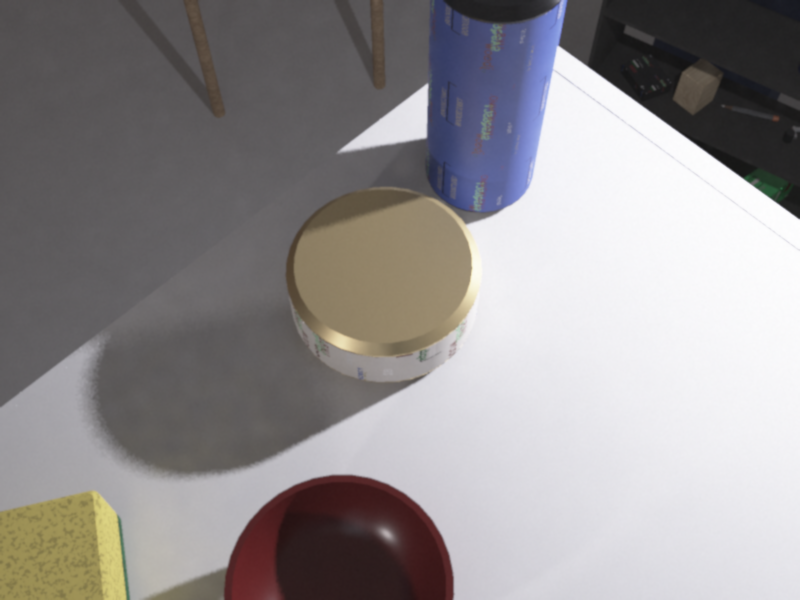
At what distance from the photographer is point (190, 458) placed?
0.42 m

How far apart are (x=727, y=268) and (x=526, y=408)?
0.397 feet

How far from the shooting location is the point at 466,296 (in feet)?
1.38

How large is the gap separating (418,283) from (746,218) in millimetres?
172

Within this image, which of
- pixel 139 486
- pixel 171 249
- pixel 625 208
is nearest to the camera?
pixel 139 486

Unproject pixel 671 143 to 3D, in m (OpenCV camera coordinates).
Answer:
(0.137, -0.079, 0.500)

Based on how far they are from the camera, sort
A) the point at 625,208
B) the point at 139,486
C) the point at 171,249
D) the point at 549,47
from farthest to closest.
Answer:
the point at 171,249
the point at 625,208
the point at 139,486
the point at 549,47

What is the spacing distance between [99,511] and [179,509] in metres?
0.04

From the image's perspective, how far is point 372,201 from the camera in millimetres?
443

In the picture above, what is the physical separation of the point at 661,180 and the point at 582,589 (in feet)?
0.68

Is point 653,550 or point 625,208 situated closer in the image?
point 653,550

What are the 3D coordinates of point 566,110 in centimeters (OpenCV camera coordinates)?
(8.6, -9.7, 51.1)

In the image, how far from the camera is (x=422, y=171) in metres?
0.49

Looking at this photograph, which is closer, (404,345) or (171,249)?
(404,345)

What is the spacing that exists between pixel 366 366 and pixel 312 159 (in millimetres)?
1860

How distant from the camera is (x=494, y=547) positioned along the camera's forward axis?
40.3 cm

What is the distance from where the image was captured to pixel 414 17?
2445 mm

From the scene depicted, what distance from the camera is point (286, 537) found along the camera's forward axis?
0.40 meters

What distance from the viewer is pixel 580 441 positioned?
1.395 feet

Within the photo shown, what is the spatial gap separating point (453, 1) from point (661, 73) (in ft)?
5.85

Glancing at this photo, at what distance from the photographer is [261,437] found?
1.400ft

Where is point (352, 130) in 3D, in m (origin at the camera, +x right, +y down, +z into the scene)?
(-0.109, -0.389, 2.279)
